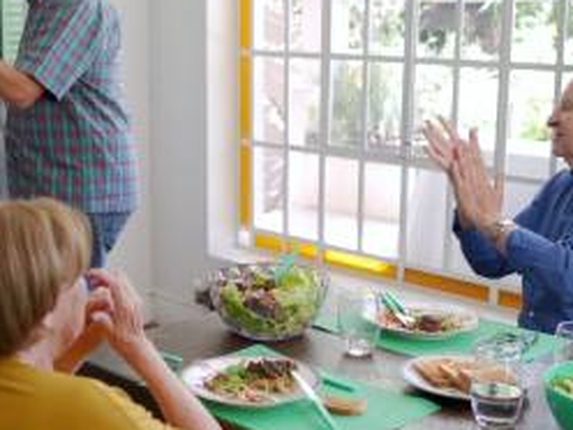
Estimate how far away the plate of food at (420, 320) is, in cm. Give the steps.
Endpoints: (375, 320), (478, 322)
Real size ≈ 19.3 cm
Size in pixels = √((478 - 375)² + (322 - 320)²) = 103 px
Focal length ≈ 1030 px
Depth = focal length × real size / size in pixels = 1030 × 19.3 / 103 = 193.0 cm
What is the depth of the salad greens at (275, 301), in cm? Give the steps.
Endpoints: (209, 291), (327, 291)
Real size ≈ 21.9 cm
Size in pixels = 327 - 209 = 118 px
Depth = focal length × real size / size in pixels = 1030 × 21.9 / 118 = 191.2 cm
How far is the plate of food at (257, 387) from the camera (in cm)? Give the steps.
Endpoints: (181, 377), (318, 383)
Real size ≈ 22.1 cm
Size in pixels = √((318 - 181)² + (383 - 377)²) = 137 px
Depth = focal length × real size / size in pixels = 1030 × 22.1 / 137 = 166.2 cm
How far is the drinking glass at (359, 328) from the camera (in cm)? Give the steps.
Endpoints: (356, 289), (359, 359)
Real size ≈ 12.2 cm
Size in pixels = √((359 - 356)² + (359 - 289)²) = 70 px
Depth = focal length × real size / size in pixels = 1030 × 12.2 / 70 = 179.5 cm
